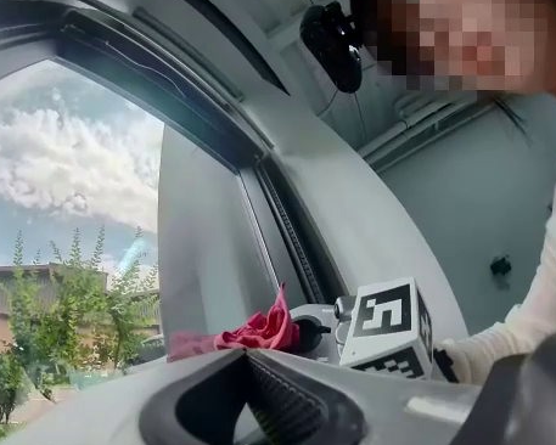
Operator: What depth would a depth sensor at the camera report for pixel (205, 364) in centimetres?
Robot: 6.8
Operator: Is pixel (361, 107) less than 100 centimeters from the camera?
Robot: no
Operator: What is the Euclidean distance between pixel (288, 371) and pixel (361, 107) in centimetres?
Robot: 235.0
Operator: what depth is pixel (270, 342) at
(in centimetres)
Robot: 18.0
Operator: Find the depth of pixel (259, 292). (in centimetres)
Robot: 48.1
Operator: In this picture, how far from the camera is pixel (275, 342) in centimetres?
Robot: 17.4
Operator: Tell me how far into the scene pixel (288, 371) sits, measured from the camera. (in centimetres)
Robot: 6.8
